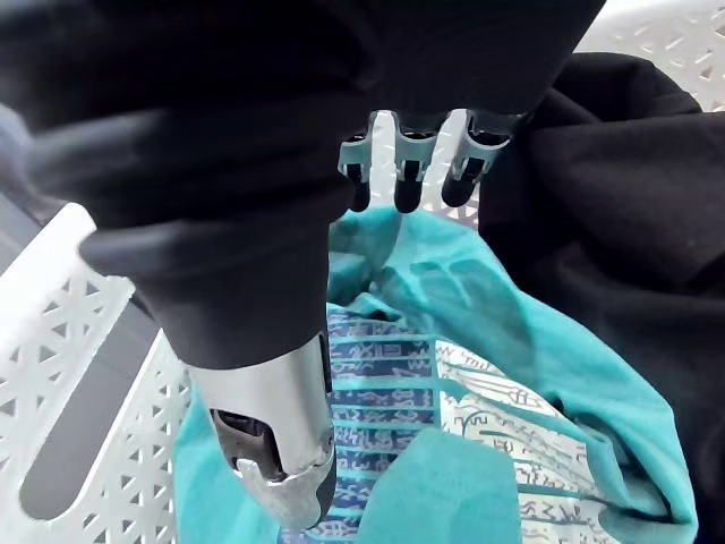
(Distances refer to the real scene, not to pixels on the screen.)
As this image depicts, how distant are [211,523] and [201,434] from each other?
0.119ft

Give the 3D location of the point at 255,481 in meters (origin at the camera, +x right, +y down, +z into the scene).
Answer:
(-0.021, 0.042, 0.073)

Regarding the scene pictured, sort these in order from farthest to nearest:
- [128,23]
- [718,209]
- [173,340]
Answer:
[718,209] → [173,340] → [128,23]

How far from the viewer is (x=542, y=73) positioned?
6.7cm

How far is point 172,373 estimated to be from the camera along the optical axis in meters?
0.164

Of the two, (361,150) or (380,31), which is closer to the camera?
(380,31)

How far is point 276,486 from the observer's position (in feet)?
0.240

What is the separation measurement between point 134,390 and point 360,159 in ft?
0.452

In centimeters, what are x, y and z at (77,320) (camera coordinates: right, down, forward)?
(-9.8, 1.2, 12.2)

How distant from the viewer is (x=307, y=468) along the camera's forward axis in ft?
0.240

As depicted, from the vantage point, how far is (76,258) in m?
0.123

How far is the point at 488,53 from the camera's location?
61 millimetres

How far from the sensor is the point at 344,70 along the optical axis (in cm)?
5.1

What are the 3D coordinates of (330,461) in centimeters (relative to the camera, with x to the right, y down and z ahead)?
(-0.5, 4.0, 7.7)

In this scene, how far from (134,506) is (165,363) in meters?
0.058

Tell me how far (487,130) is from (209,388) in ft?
0.376

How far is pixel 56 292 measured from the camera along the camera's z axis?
0.116 meters

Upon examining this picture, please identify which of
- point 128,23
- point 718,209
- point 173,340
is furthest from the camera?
point 718,209

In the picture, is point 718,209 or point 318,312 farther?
point 718,209

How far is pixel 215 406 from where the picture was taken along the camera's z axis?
0.213 ft

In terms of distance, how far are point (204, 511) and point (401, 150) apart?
0.178m

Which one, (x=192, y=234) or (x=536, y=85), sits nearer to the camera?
(x=192, y=234)
